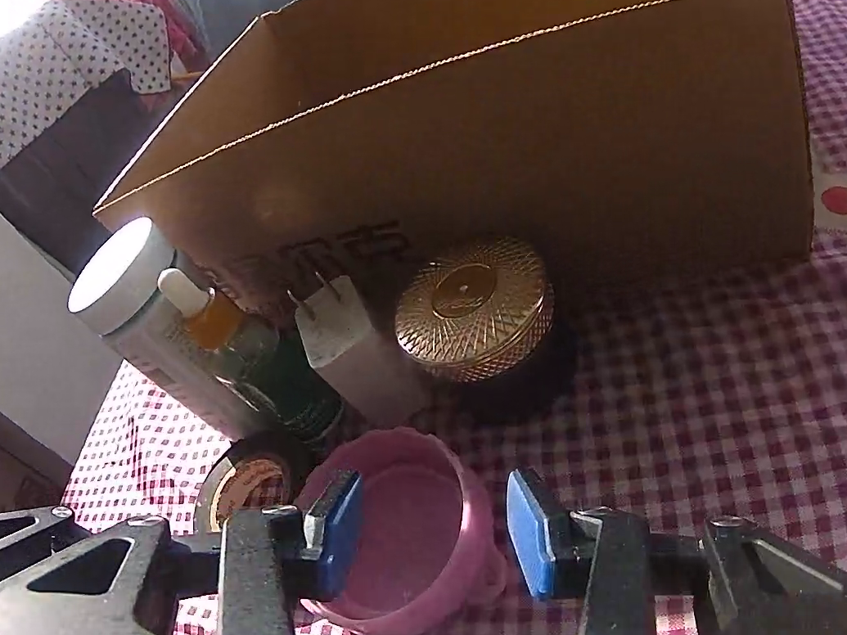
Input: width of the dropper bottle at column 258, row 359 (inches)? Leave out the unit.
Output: 1.2
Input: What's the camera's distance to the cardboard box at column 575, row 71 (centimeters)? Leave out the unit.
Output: 16.0
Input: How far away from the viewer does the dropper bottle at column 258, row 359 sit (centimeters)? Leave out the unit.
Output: 22.4
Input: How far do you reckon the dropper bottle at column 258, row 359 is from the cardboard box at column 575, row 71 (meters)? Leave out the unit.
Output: 0.150
